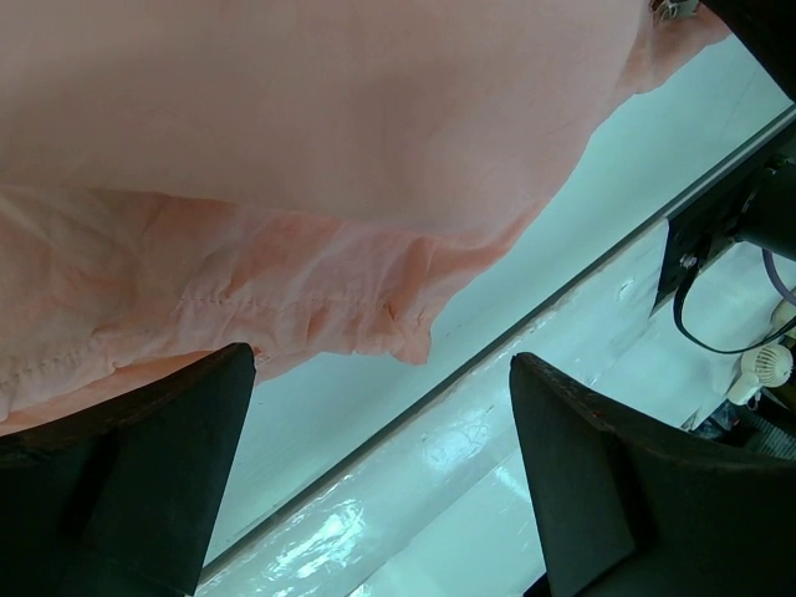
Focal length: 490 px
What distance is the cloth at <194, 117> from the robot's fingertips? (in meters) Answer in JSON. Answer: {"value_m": 0.081}
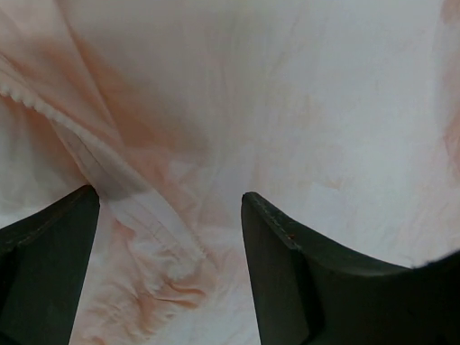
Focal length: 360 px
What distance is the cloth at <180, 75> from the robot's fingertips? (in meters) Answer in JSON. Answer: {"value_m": 0.057}
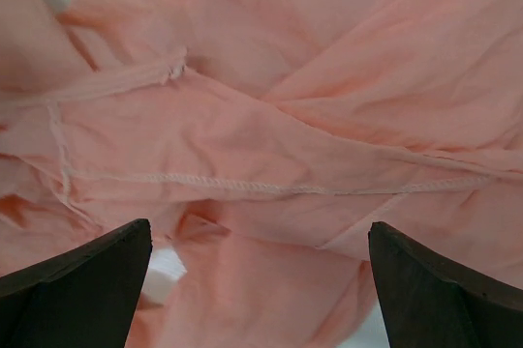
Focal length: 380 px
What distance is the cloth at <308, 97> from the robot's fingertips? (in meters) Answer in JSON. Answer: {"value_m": 0.087}
